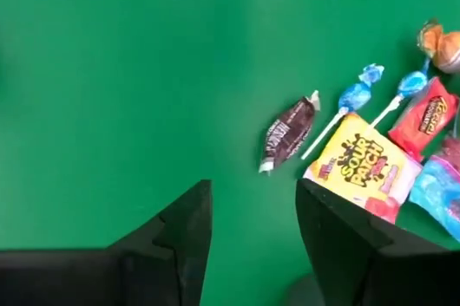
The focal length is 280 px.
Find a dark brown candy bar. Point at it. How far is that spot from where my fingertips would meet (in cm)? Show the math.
Where the fingertips would meet: pixel (254, 198), depth ≈ 10.9 cm
Dark brown candy bar: pixel (291, 127), depth ≈ 21.5 cm
Ahead = object depth - fingertip depth = 21.5 - 10.9 = 10.6 cm
Right of the fingertips ≈ 3.8 cm
Down from the fingertips ≈ -3.5 cm
Total distance = √(ahead² + right² + down²) = √(10.6² + 3.8² + (-3.5)²) = 11.8 cm
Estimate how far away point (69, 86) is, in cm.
21.5
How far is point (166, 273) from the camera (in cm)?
5.1
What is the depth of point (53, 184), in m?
0.213
